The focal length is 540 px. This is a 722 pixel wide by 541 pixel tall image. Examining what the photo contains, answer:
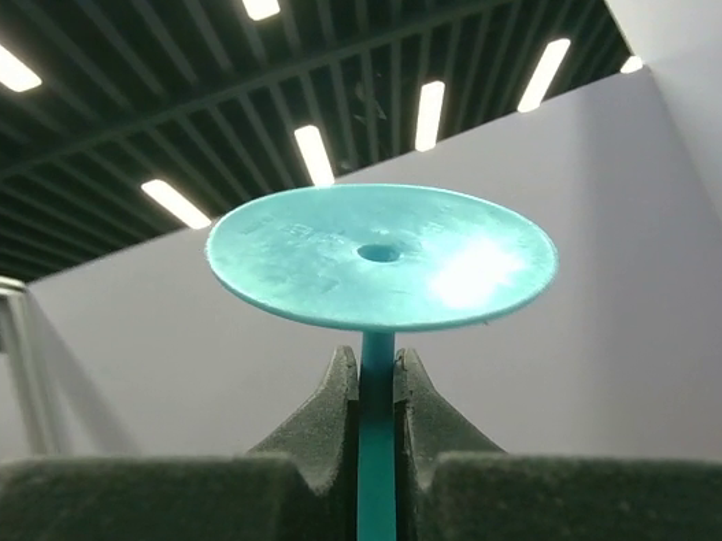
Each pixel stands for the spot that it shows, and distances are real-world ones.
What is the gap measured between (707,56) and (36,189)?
9.730ft

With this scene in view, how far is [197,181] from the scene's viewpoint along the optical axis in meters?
3.228

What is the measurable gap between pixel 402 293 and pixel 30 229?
3499 mm

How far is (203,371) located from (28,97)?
2016 millimetres

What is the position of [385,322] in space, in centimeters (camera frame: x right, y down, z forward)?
(0.4, 0.9, 9.5)

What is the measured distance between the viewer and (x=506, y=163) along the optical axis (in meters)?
0.821

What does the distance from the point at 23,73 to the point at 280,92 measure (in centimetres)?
109.8

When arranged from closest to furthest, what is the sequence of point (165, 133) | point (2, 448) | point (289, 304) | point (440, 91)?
1. point (289, 304)
2. point (2, 448)
3. point (165, 133)
4. point (440, 91)

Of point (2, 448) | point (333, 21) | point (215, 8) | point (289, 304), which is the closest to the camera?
point (289, 304)

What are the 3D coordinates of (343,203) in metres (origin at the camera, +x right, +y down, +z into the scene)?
(-0.004, -0.017, 0.137)

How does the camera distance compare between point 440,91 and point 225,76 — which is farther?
point 440,91

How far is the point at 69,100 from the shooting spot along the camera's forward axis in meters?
2.292

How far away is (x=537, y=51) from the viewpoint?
308.1cm

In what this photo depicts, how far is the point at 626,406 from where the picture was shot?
74.3 cm

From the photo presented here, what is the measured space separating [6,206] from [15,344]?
7.745 feet

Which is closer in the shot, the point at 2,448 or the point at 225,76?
the point at 2,448

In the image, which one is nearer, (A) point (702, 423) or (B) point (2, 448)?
(A) point (702, 423)

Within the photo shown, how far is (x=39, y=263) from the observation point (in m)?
3.389

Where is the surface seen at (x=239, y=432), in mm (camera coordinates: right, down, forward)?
(-179, 238, 785)

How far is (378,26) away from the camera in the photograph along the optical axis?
242.0 cm

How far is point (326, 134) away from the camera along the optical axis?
322.3 centimetres

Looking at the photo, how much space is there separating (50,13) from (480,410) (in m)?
2.043

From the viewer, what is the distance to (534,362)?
0.765m
